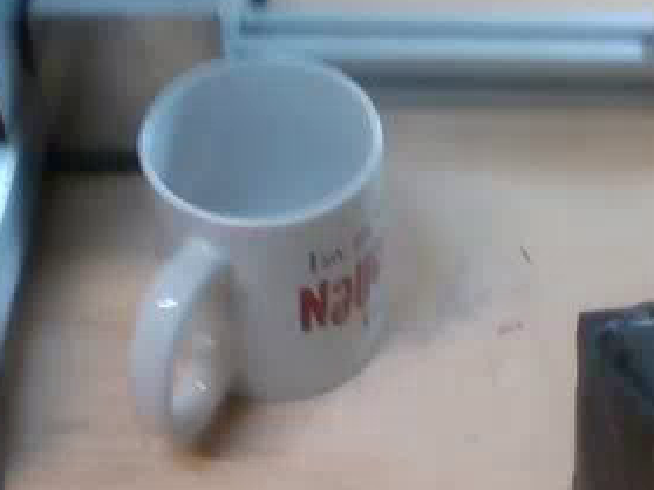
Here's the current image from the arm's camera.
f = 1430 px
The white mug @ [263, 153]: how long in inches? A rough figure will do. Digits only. 5
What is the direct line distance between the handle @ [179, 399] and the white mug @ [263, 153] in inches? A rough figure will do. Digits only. 4
